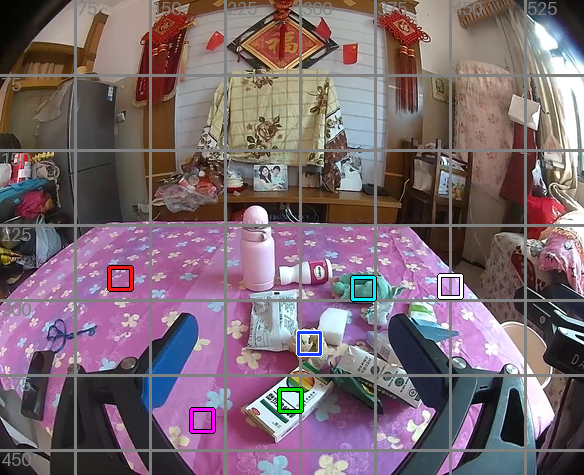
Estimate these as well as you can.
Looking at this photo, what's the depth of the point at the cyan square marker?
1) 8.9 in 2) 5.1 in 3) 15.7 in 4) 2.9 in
3

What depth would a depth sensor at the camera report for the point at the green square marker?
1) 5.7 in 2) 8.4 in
2

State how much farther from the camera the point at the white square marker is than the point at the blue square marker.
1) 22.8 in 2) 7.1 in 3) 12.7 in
2

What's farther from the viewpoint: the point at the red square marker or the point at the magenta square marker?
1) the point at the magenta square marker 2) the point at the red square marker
2

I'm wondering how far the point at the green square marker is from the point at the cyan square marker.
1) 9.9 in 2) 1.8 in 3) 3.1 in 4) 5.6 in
1

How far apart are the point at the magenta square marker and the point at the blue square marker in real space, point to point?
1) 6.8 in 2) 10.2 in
1

